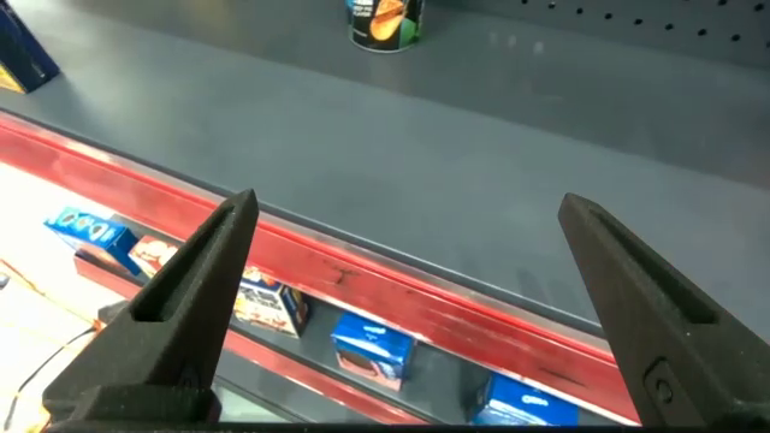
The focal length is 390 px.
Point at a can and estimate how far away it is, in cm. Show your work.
Position in the image: (383, 19)
Opposite edges: (349, 25), (420, 25)
Size in pixels = 420 − 349 = 71 px
True size ≈ 7.0 cm
Distance from the camera = focal length × true size ÷ size in pixels = 390 × 7.0 ÷ 71 = 38.5 cm
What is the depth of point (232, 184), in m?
0.276
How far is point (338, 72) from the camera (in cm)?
36.4
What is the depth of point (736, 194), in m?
0.277
